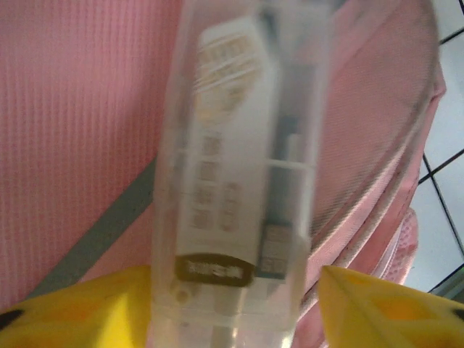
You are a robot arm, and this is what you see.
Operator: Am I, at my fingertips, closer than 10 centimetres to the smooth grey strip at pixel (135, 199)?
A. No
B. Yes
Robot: B.
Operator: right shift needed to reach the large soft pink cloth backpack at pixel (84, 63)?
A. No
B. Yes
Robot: A.
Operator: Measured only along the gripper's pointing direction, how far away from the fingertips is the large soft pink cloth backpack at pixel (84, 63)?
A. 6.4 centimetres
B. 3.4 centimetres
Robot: B.
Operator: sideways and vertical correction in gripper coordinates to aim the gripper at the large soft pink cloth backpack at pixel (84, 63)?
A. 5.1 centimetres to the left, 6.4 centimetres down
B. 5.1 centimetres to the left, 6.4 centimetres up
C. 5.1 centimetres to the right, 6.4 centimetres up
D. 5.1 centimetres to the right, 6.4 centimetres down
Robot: B.
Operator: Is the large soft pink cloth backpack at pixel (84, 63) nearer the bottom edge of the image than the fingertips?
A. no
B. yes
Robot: A.
